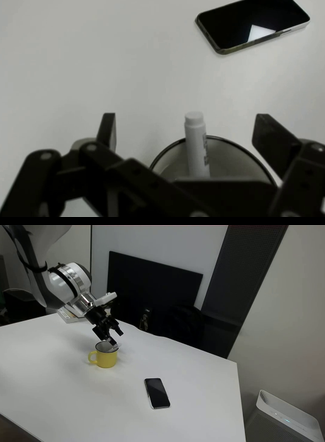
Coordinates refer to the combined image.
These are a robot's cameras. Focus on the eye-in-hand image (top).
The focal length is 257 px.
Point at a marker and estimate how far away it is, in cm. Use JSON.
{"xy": [196, 146], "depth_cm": 17.8}
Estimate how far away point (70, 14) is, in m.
0.383
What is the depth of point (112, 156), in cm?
10.9
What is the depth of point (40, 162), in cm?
10.3
